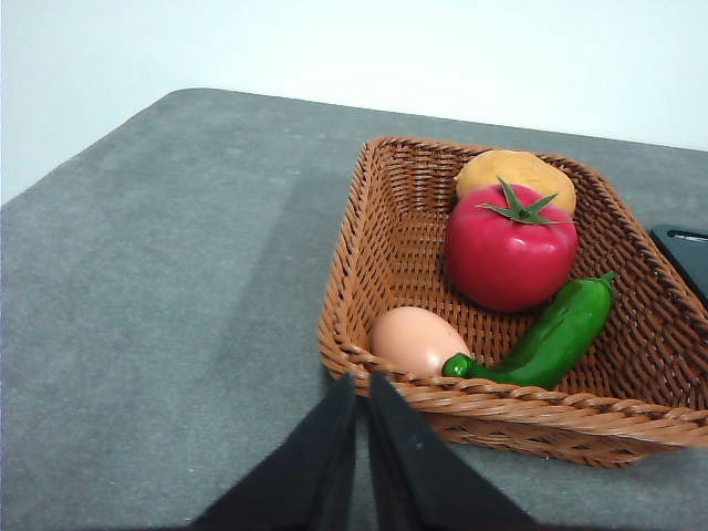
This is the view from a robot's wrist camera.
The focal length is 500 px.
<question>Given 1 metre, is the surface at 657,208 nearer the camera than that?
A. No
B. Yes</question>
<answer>B.</answer>
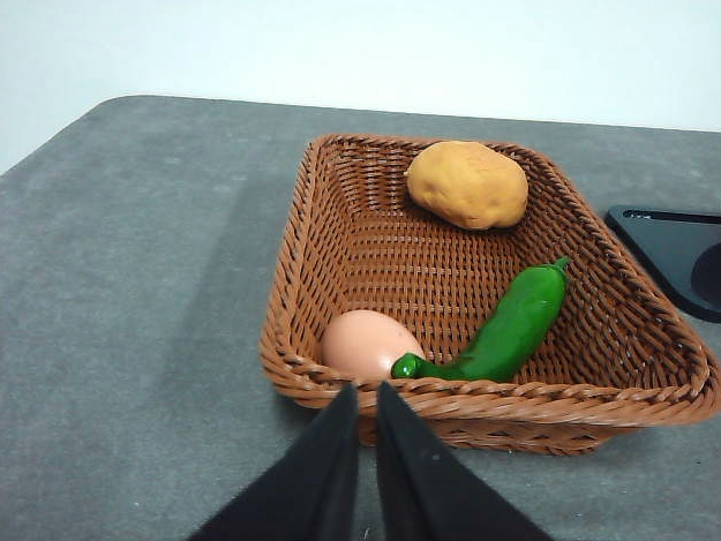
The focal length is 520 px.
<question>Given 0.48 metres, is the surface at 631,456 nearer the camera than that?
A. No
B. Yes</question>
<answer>B.</answer>
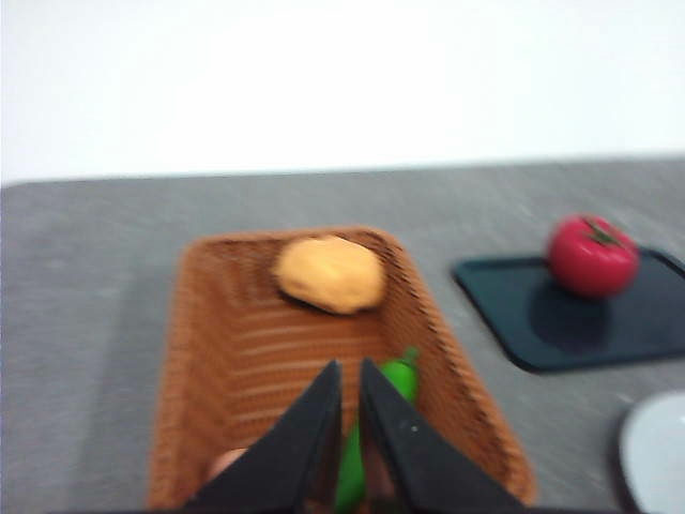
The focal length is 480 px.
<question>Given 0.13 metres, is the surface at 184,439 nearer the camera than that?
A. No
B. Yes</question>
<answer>A.</answer>
